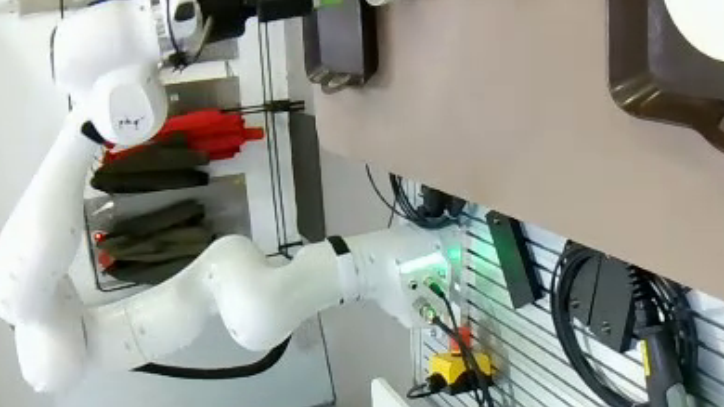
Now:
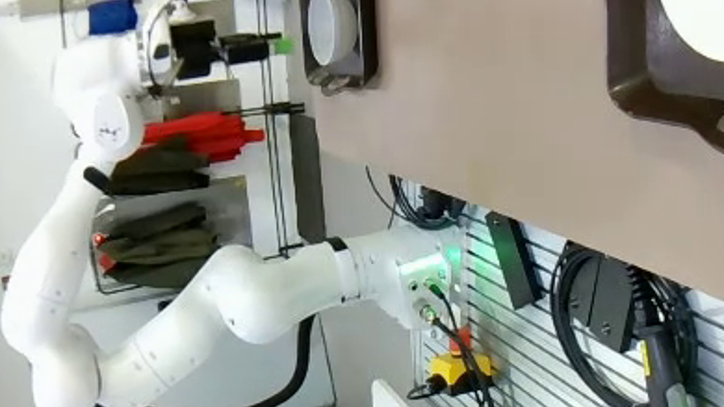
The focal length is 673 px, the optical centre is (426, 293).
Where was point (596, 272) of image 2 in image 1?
[597, 271]
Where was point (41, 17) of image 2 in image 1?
[41, 15]
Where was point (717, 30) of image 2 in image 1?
[721, 30]
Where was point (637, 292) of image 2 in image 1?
[638, 292]
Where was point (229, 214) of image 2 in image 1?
[228, 212]
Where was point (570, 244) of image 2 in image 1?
[571, 243]
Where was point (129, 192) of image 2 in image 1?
[127, 190]
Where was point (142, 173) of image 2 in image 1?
[140, 171]
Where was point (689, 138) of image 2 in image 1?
[691, 138]
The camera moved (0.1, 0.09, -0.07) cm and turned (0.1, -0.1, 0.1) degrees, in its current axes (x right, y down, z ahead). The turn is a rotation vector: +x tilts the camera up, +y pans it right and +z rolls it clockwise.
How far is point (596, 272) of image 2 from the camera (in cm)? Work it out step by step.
In image 1: (597, 271)
Lens distortion: small
With the camera's turn undone = (597, 271) rotated by (-0.1, 0.1, -0.1) degrees = (598, 272)
Disparity in x = 598 - 596 = 2 px, too small to triangulate
Depth ≈ 79.3 cm
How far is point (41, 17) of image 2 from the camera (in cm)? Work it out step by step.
In image 1: (41, 15)
Lens distortion: too large to triangulate
Depth ≈ 357.8 cm
